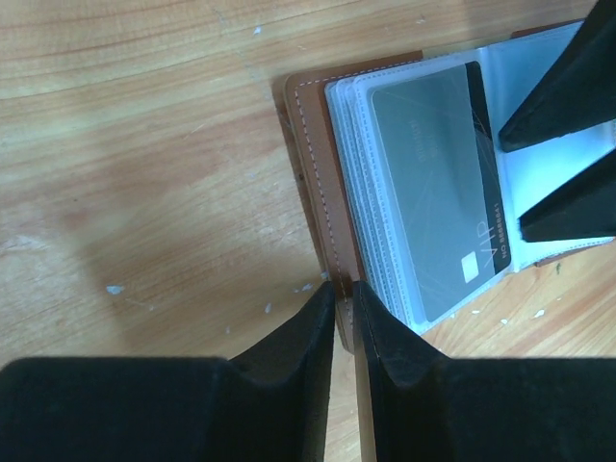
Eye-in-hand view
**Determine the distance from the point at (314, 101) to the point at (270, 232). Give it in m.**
My estimate is 0.045 m.

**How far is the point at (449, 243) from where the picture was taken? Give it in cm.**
It's about 15.2 cm away.

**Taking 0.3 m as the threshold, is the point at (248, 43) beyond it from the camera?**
No.

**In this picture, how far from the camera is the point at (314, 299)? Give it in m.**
0.122 m.

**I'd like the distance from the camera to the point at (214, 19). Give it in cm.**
I'd say 12.6 cm.

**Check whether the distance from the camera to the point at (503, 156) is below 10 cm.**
No.

